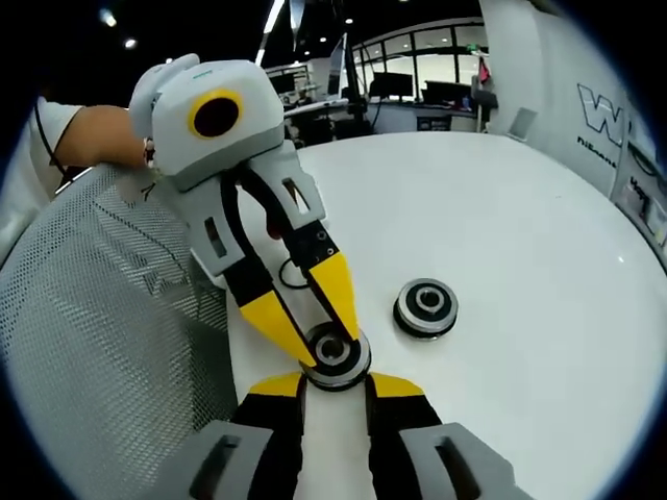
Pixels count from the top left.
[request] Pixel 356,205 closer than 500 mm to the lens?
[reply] yep
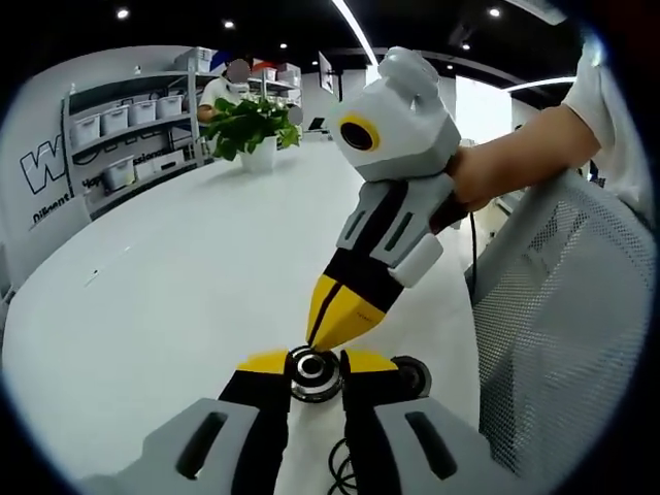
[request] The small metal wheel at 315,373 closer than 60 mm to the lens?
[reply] nope
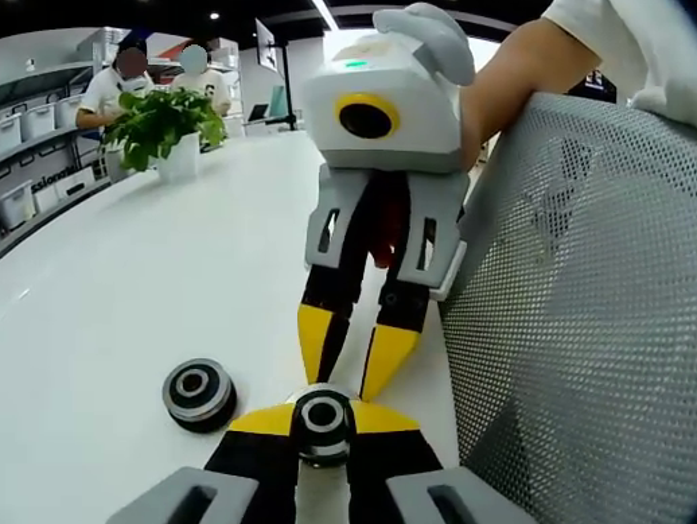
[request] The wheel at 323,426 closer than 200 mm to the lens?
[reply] yep
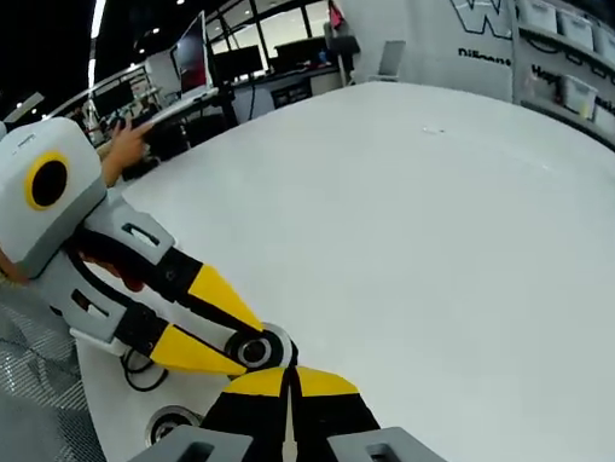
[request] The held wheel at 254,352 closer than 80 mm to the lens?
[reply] nope
